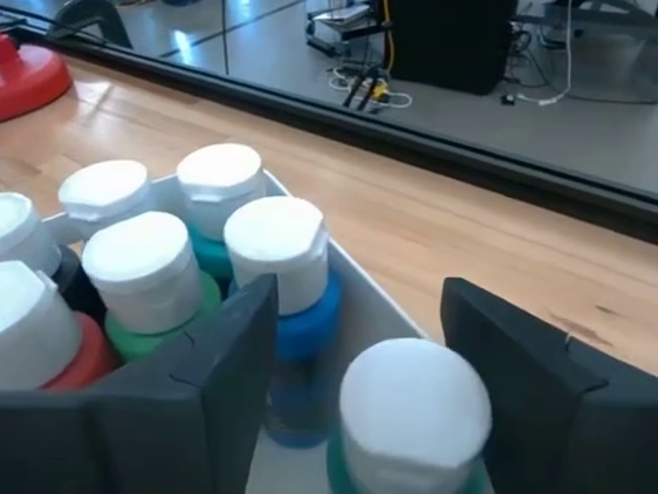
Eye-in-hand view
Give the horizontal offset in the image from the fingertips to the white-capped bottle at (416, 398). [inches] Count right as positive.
+0.2
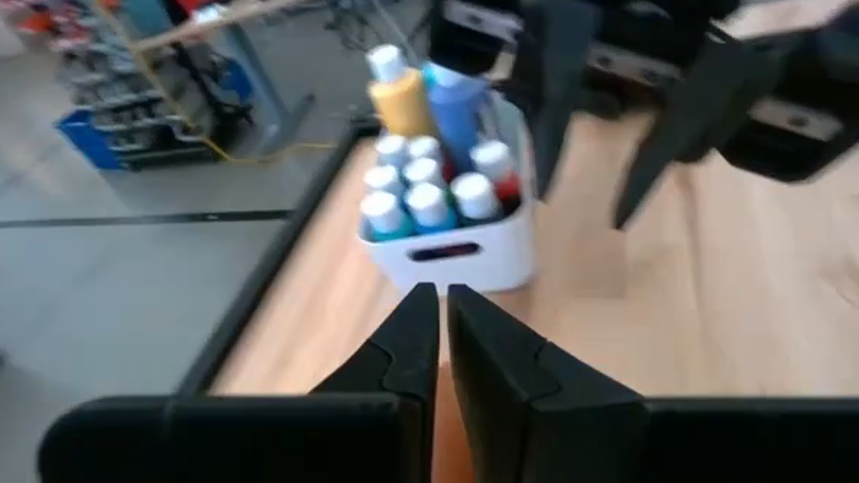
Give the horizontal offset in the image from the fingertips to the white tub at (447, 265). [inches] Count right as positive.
+1.0
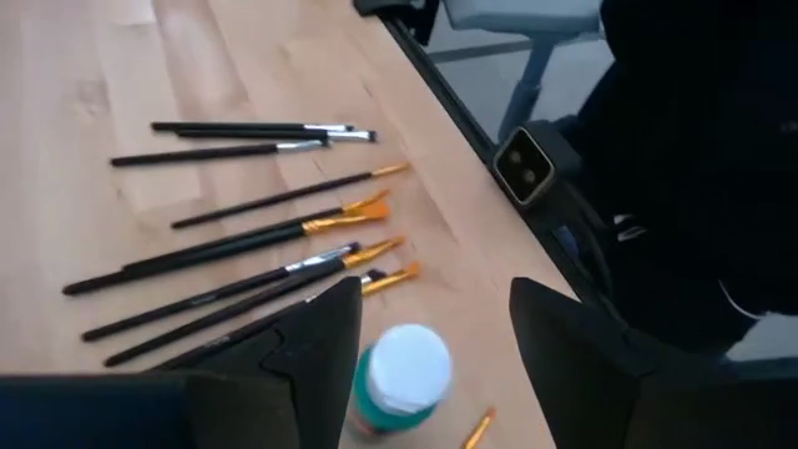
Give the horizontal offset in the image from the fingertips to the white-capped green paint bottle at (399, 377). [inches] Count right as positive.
-0.4
